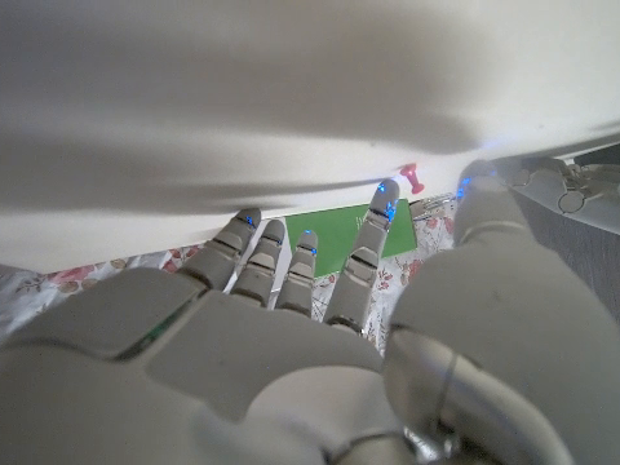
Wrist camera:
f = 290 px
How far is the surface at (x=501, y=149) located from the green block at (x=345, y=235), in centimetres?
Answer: approx. 15.7 cm
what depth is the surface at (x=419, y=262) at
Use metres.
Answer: approx. 0.805 m
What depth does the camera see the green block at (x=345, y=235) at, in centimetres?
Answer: approx. 29.1 cm
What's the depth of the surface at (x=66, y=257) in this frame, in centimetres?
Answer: approx. 23.0 cm
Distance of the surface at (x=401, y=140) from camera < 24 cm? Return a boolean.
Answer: true
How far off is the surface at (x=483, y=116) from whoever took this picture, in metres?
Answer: approx. 0.102 m
